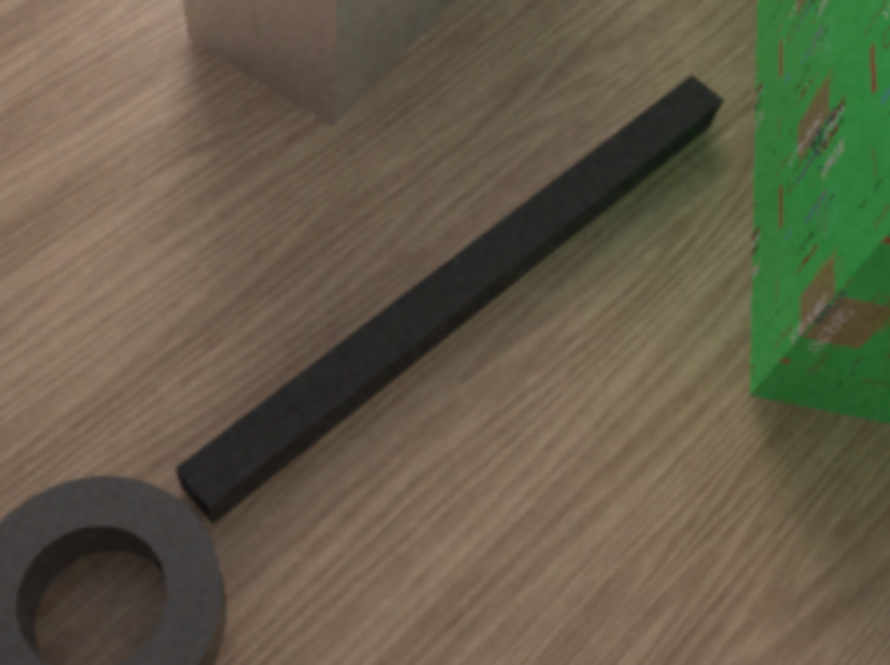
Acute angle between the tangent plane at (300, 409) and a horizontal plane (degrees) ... 0°
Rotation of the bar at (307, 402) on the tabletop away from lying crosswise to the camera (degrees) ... 44°
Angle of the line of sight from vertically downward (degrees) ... 29°
